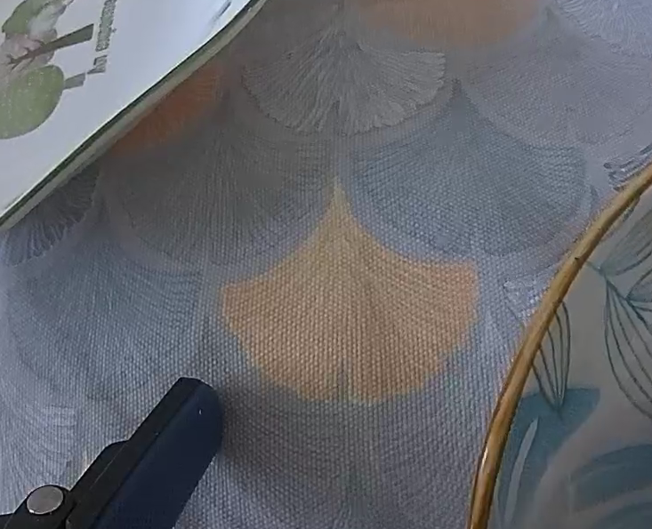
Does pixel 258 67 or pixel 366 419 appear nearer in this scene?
pixel 366 419

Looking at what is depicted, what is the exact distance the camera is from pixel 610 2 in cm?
16.0

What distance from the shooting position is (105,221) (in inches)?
5.99

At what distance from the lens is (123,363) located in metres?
0.137

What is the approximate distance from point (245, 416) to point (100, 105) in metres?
0.111

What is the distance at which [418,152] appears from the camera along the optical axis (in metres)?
0.147

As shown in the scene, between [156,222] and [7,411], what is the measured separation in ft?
0.237

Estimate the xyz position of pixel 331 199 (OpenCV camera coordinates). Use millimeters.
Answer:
(1, -17, 146)

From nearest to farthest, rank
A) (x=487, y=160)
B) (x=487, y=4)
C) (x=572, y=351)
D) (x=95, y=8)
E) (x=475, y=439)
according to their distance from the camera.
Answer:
1. (x=572, y=351)
2. (x=475, y=439)
3. (x=487, y=160)
4. (x=487, y=4)
5. (x=95, y=8)

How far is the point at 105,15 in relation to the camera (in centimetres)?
18.4

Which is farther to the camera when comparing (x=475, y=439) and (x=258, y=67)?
(x=258, y=67)

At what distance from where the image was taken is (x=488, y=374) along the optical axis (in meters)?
0.124

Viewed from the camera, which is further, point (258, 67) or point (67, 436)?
point (258, 67)

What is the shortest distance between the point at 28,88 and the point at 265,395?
145mm

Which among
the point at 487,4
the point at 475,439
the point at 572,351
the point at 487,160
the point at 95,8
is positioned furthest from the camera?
the point at 95,8

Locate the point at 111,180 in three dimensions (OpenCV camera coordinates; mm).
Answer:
(-66, -24, 157)

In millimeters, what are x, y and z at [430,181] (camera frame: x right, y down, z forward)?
(28, -22, 144)

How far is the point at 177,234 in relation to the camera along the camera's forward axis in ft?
0.484

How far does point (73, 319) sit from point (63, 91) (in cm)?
8.4

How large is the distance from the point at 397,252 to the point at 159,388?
0.071 metres

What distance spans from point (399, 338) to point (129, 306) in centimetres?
7.3

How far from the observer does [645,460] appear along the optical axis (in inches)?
4.02

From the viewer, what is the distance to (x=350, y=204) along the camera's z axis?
0.473ft
